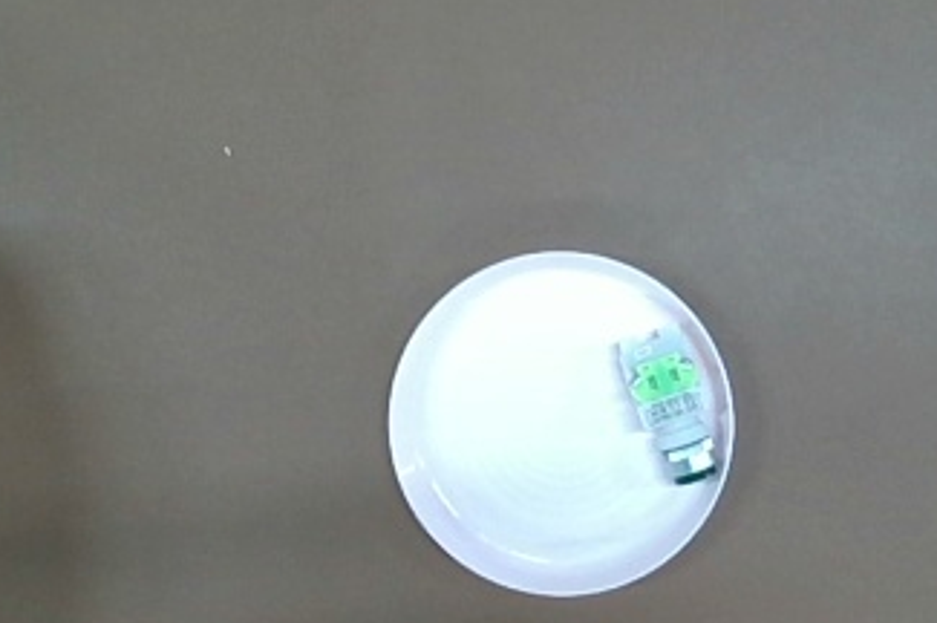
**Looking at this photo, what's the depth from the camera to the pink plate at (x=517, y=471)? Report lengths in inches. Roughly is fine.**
About 24 inches

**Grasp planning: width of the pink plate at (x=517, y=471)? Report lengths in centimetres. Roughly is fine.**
About 19 centimetres

